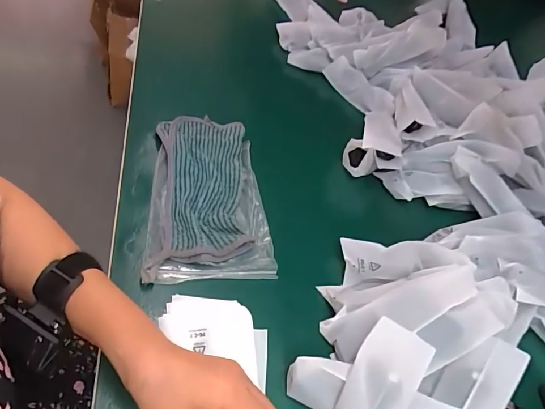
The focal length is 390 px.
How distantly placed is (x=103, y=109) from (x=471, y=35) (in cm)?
196.3

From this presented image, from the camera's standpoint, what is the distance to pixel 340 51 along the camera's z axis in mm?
675

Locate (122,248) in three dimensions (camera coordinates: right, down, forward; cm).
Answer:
(-16.6, 4.9, 41.3)

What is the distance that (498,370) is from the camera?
0.393 meters

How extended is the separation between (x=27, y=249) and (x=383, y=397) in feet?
1.102

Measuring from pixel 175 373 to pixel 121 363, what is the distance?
0.043 m

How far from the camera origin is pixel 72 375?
0.359 m

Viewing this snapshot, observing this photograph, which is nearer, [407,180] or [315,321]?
[315,321]

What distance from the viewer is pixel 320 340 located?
0.427 m

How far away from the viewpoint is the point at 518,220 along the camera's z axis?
53.5cm

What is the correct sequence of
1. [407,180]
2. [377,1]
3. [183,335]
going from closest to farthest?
[183,335] → [407,180] → [377,1]

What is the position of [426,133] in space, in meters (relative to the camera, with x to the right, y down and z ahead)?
(0.207, -0.098, 0.591)

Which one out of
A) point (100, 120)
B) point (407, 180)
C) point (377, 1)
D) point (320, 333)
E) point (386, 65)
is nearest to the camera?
point (320, 333)

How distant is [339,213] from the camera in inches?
22.78

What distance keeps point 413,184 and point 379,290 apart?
0.183 metres

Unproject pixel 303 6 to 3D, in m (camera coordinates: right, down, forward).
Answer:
(0.051, -0.364, 0.746)

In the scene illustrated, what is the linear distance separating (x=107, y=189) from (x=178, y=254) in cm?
248.6

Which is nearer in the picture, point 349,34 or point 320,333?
point 320,333

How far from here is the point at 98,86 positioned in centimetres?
215.3

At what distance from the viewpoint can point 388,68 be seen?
0.669m

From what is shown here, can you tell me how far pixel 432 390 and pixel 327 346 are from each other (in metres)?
0.099

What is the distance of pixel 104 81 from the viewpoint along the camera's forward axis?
6.935ft
